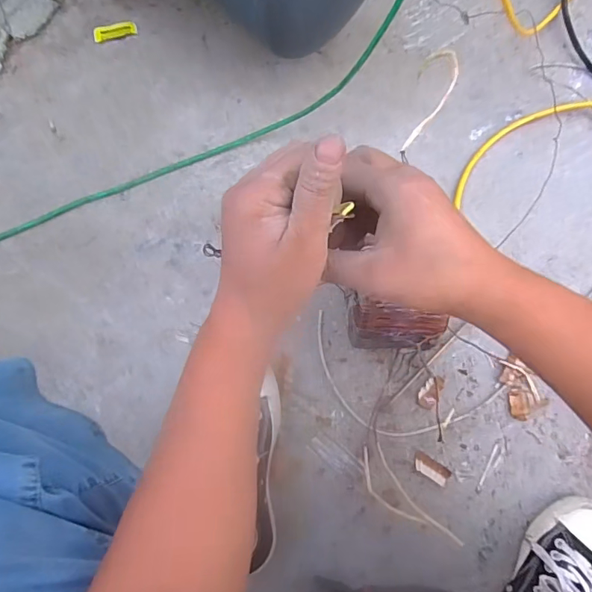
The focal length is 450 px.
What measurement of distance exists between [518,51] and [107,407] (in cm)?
81.0

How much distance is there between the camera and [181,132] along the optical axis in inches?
26.67

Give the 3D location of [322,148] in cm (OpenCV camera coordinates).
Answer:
(1.3, -7.5, 22.8)

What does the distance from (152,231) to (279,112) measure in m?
0.266

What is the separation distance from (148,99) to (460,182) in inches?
19.07

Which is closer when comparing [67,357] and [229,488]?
[229,488]

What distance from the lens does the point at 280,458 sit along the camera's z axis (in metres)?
0.586

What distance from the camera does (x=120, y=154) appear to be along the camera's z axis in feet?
2.175

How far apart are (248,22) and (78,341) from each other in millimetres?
474

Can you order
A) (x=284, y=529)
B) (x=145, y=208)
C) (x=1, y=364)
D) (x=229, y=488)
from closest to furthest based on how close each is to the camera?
(x=229, y=488), (x=1, y=364), (x=284, y=529), (x=145, y=208)

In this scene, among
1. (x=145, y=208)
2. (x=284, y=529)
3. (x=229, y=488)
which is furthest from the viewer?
(x=145, y=208)

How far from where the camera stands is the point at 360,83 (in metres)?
0.699

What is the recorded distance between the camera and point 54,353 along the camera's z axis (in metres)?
0.615

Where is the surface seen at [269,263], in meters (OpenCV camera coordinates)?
(-0.015, -0.018, 0.252)

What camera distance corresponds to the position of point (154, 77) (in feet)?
2.264

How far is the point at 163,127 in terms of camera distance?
67.6cm

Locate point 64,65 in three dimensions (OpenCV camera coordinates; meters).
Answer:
(-0.355, -0.353, 0.687)

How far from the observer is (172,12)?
0.712 m

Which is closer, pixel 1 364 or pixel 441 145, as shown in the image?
pixel 1 364

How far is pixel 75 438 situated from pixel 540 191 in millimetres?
677

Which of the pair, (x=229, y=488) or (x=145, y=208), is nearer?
(x=229, y=488)

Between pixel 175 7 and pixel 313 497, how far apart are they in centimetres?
76.0

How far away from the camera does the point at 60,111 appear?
0.674 meters
